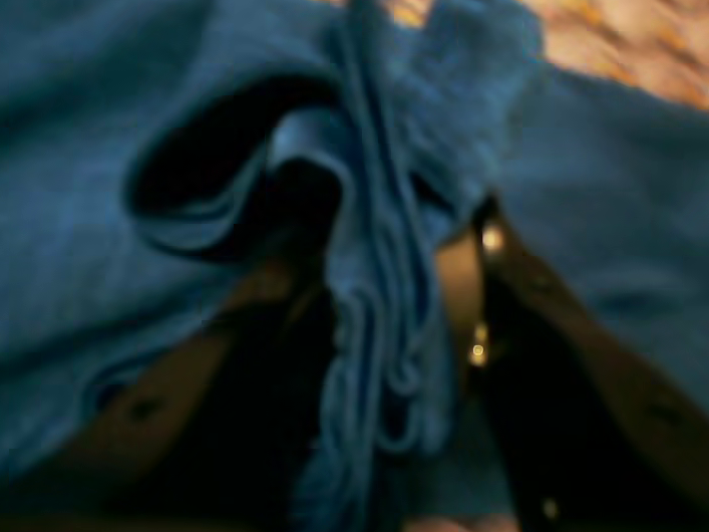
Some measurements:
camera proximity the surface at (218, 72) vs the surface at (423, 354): surface at (423, 354)
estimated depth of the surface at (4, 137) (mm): 120
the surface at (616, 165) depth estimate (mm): 178
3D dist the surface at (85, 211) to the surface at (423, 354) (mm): 80
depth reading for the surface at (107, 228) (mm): 124
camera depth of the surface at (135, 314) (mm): 125
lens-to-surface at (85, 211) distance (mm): 123
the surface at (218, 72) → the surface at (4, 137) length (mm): 46
